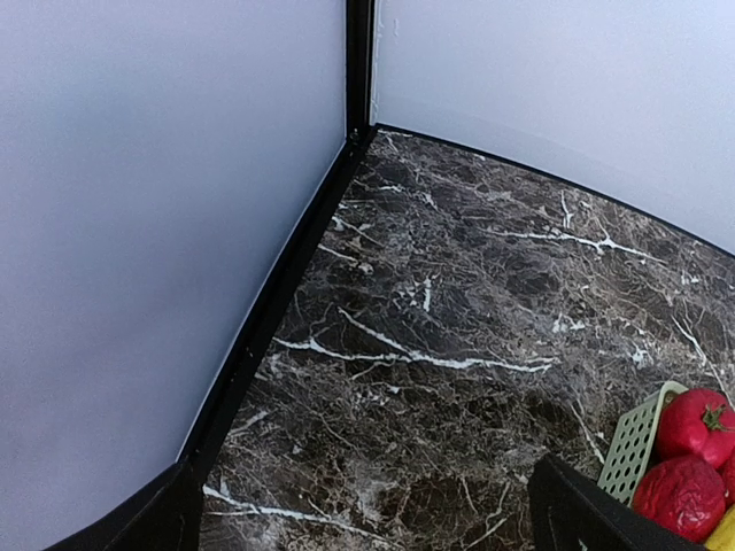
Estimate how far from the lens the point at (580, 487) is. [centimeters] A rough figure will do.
Roughly 7 cm

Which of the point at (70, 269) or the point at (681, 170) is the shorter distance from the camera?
The point at (70, 269)

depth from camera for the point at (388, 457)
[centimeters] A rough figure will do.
Roughly 32 cm

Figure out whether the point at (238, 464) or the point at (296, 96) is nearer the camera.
The point at (238, 464)

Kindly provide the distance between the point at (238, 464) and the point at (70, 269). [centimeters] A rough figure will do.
Roughly 23 cm

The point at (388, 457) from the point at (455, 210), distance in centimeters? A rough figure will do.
Roughly 30 cm

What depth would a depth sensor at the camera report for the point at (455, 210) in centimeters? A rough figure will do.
Roughly 47 cm

